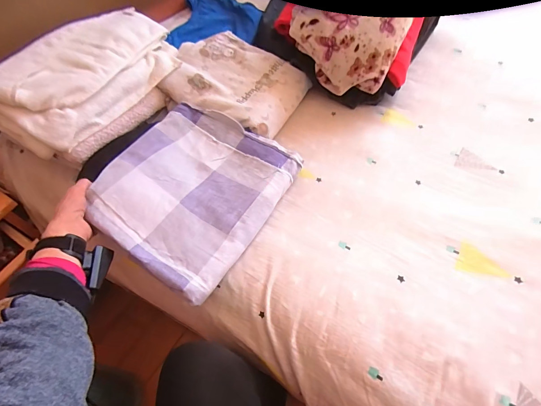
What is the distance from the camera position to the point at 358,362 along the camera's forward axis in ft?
1.419

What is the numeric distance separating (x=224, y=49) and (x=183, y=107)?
205 mm

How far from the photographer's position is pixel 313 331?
1.491 ft

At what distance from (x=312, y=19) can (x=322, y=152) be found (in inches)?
10.41

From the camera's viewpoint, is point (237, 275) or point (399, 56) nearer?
point (237, 275)

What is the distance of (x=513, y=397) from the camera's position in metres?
0.404

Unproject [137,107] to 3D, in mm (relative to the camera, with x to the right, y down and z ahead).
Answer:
(-268, -192, 635)

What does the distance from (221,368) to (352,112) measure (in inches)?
22.24

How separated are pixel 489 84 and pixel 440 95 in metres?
0.109

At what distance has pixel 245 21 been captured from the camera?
856 millimetres

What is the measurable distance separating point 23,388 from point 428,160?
0.668 meters

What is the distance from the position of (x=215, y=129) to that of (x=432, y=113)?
46.0 cm

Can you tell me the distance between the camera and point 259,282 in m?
0.492

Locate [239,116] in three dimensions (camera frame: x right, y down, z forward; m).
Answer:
(-0.062, -0.174, 0.636)

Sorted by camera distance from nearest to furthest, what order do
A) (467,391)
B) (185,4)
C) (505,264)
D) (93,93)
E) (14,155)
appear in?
(467,391)
(505,264)
(93,93)
(14,155)
(185,4)

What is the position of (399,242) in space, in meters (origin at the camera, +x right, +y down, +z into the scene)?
(0.214, 0.066, 0.532)

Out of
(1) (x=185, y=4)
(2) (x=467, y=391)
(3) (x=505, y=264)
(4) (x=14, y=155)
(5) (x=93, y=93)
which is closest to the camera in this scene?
(2) (x=467, y=391)

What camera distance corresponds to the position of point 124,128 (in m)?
0.625

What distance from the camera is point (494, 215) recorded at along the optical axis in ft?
1.815

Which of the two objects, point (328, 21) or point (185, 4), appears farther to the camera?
point (185, 4)

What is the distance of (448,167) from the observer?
0.612 meters

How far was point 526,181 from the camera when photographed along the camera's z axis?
1.938ft
